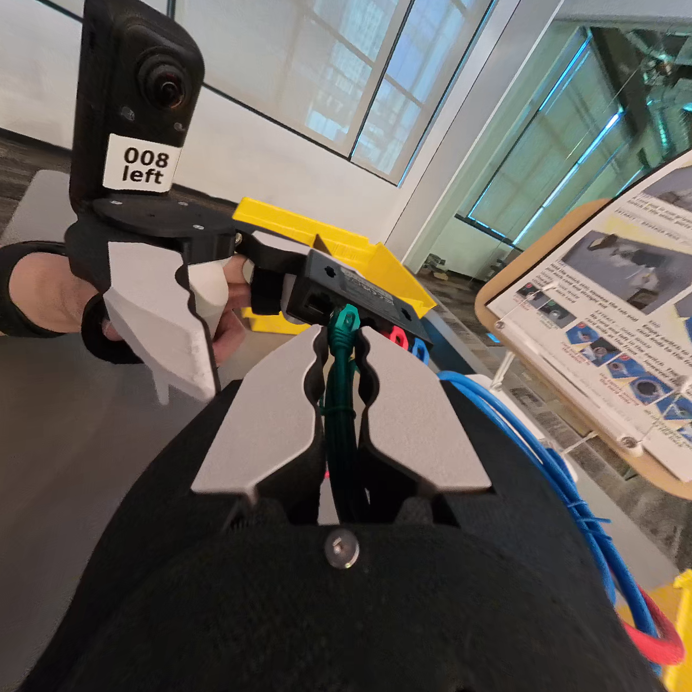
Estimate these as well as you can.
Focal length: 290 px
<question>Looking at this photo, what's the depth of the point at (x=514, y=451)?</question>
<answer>about 0.07 meters</answer>
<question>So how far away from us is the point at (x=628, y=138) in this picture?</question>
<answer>about 4.46 meters</answer>
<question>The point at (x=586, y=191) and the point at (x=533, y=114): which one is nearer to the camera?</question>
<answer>the point at (x=533, y=114)</answer>
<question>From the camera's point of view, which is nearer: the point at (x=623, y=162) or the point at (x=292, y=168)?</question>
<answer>the point at (x=292, y=168)</answer>
